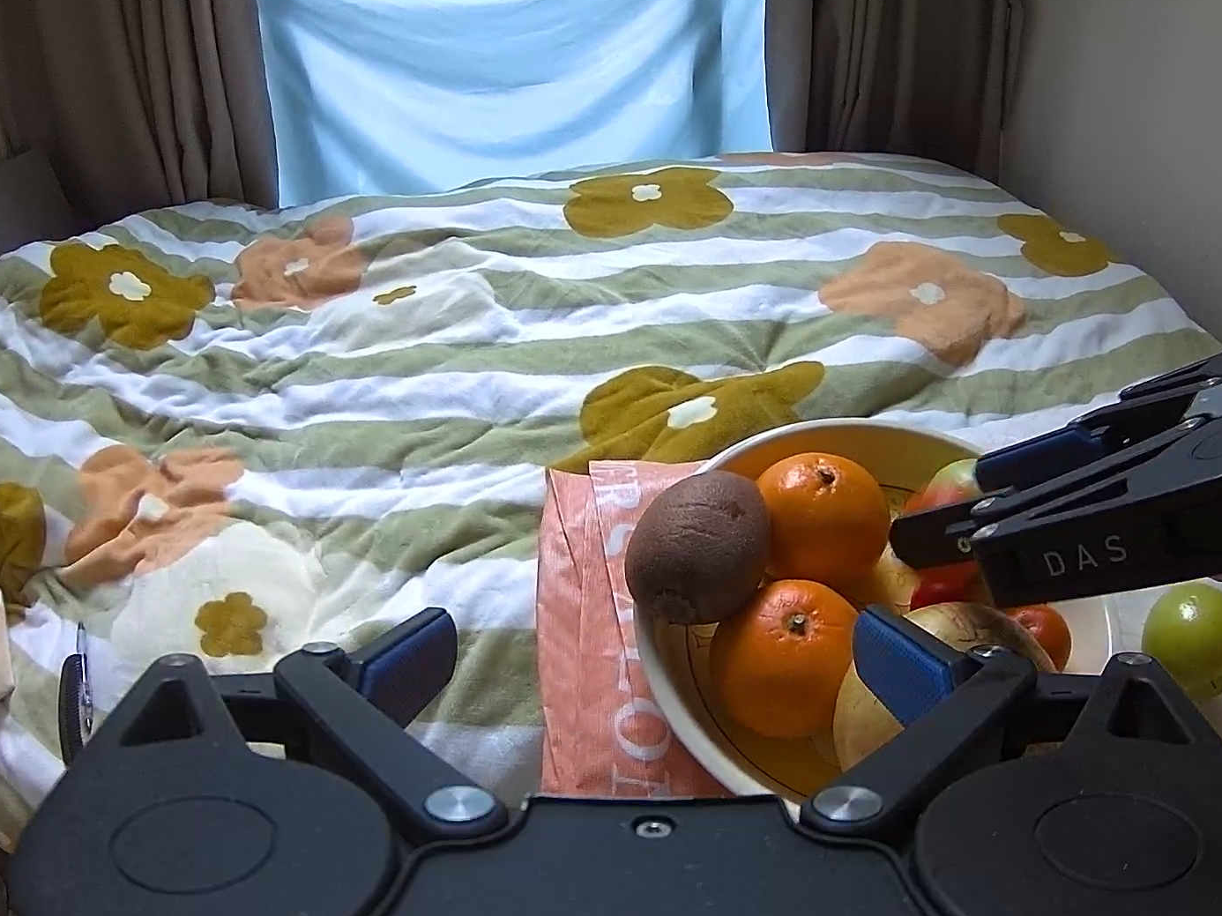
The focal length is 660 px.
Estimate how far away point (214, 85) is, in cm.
93.9
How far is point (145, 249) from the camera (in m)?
0.857
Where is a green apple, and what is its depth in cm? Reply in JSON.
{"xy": [1194, 630], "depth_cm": 19.7}
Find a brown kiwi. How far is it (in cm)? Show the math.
Location: (699, 547)
Opposite edges: (628, 547), (768, 547)
Span in the image = 768 − 628 = 140 px
Physical span ≈ 5.0 cm
Depth = focal length × physical span / span in the image = 660 × 5.0 / 140 = 23.6 cm
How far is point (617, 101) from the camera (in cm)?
131.7
